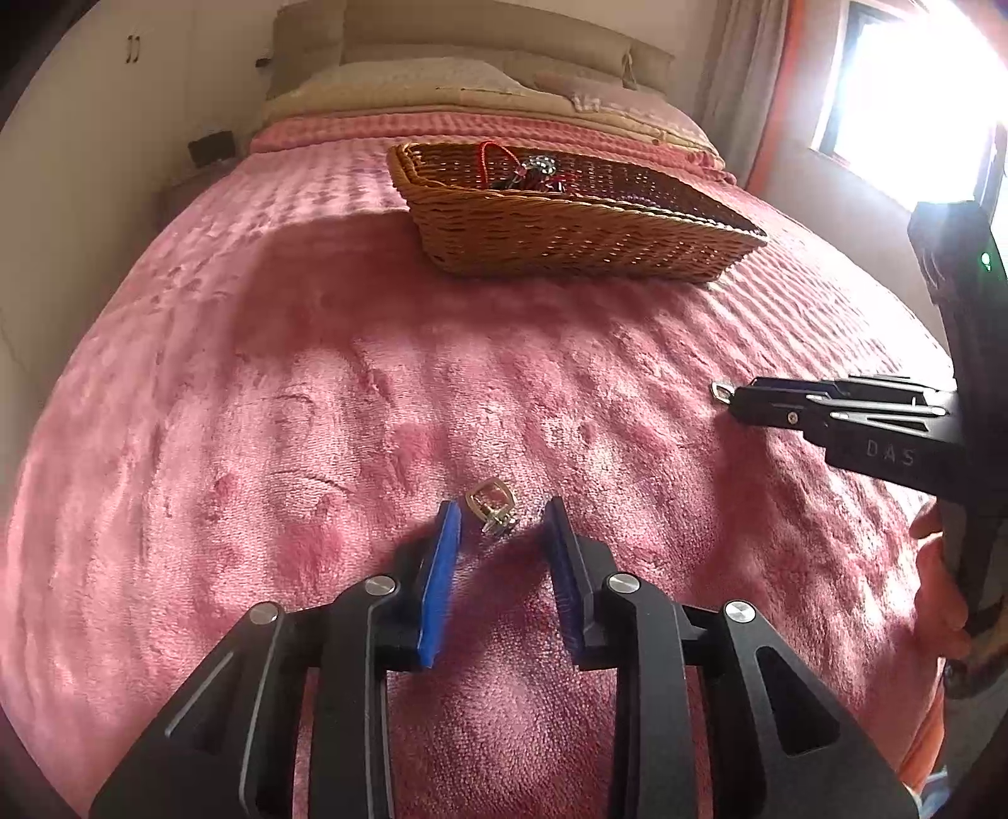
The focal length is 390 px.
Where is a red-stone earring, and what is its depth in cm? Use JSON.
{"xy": [492, 505], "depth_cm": 12.6}
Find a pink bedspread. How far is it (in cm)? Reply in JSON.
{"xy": [315, 390], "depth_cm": 14.8}
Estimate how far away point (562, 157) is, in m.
0.315
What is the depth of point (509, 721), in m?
0.080
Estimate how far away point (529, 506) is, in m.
0.127
